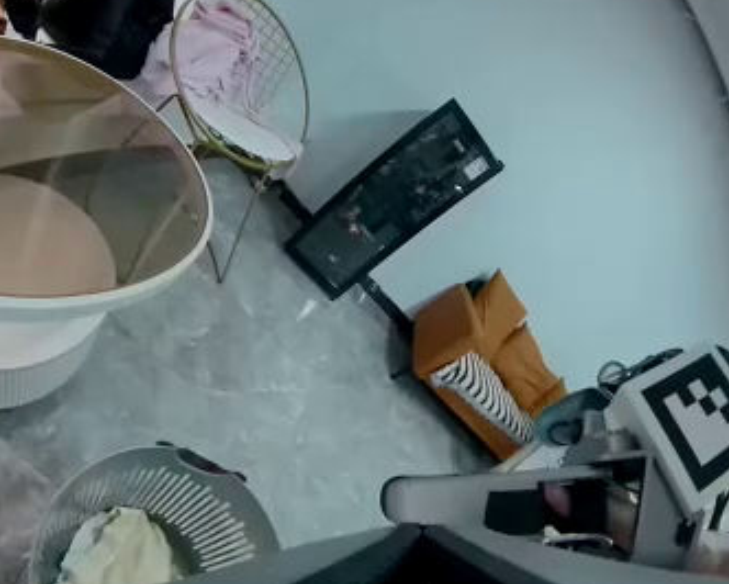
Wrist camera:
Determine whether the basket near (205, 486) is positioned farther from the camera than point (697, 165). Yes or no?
no
